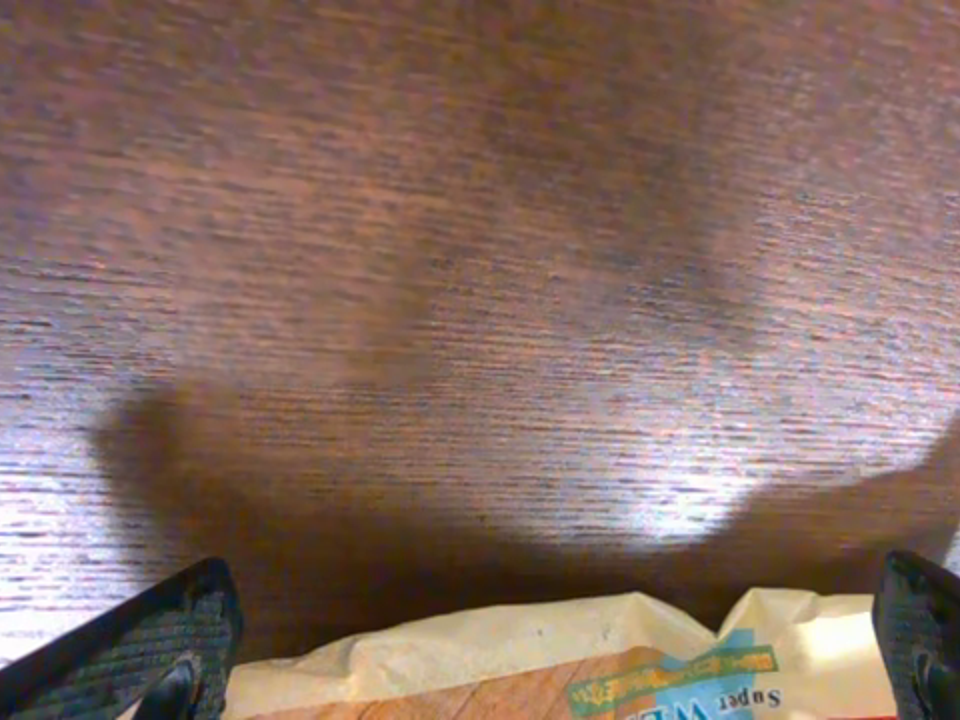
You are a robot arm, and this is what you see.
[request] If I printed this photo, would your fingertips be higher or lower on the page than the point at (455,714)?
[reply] Higher.
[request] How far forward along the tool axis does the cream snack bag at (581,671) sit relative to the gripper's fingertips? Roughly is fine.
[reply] ~1 cm.
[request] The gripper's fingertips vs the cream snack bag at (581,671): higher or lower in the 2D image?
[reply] Higher.
